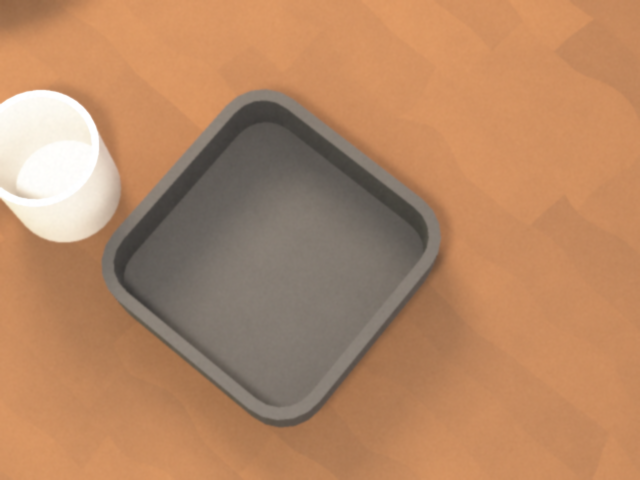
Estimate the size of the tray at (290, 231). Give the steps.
True span: about 16.2 cm
Endpoints: (185, 359), (358, 150)
Span in pixels = sqrt((358 - 185)^2 + (359 - 150)^2) = 271 px
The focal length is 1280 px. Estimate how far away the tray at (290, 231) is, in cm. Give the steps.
Distance = focal length * true span / span in pixels = 1280 * 16.2 / 271 = 76.5 cm
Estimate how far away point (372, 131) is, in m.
0.813
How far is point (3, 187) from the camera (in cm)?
76.0
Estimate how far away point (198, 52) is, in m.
0.827
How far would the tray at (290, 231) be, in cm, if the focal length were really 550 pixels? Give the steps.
Distance = focal length * true span / span in pixels = 550 * 16.2 / 271 = 32.9 cm
